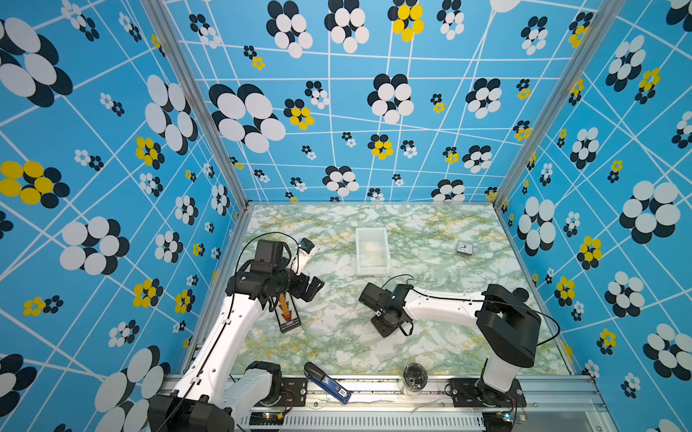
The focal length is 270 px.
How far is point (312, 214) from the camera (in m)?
1.189
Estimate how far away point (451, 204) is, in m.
1.238
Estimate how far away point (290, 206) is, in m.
1.225
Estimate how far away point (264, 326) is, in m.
0.877
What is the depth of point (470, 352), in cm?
82.0
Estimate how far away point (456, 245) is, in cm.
108.4
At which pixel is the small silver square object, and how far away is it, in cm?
(464, 247), 104.2 cm
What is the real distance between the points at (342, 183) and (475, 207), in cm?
61.2
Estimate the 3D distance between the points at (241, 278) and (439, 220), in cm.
87.7
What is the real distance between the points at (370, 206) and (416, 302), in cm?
68.1
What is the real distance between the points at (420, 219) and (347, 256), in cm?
37.3
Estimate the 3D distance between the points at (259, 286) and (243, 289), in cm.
3.1
